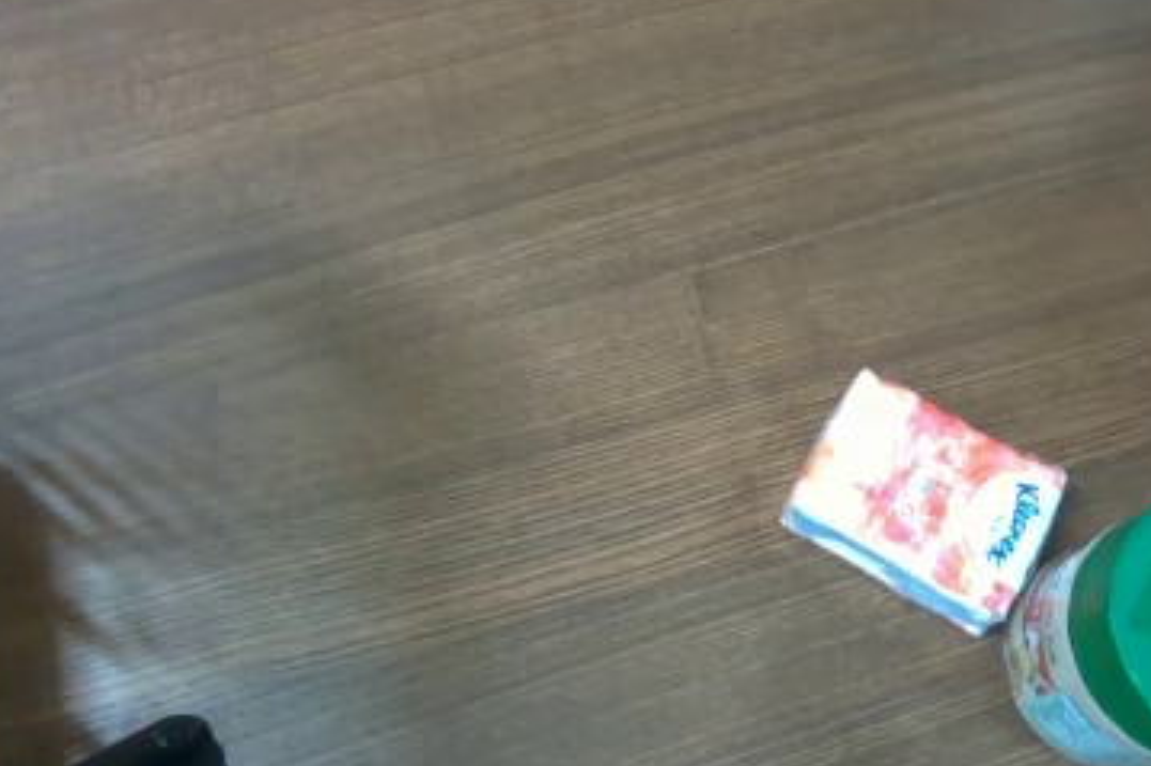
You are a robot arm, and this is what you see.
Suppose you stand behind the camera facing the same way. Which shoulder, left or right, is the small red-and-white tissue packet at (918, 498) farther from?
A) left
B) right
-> A
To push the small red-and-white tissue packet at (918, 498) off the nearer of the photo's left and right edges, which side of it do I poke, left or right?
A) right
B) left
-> B
